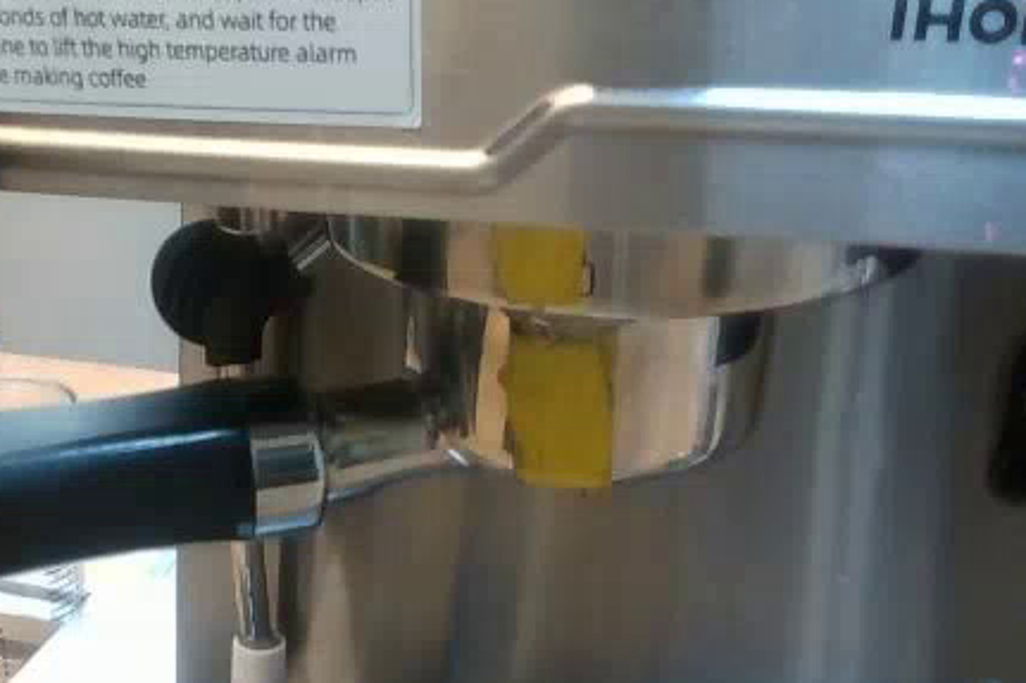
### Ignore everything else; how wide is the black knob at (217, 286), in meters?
0.027 m

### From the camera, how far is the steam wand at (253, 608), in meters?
0.339 m

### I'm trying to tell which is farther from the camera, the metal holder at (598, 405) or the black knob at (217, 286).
the black knob

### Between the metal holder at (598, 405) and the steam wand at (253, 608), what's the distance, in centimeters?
13.4 cm

